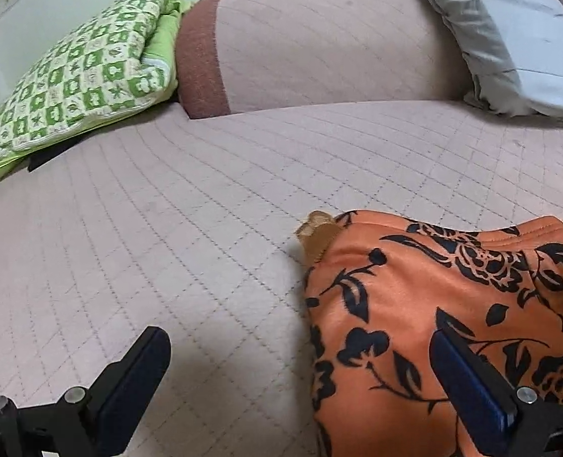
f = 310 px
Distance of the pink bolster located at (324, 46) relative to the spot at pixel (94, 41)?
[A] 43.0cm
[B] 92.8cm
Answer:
A
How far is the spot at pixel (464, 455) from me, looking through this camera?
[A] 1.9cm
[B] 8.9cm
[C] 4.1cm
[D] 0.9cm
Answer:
B
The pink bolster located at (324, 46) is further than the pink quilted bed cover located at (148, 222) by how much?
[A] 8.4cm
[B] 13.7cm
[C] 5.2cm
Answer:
B
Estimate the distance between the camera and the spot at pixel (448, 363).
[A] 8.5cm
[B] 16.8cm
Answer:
A
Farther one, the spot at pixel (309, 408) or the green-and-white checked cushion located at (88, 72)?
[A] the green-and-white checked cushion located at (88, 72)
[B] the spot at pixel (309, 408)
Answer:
A
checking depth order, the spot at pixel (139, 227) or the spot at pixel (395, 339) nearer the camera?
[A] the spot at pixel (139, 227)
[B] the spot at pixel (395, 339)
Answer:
B
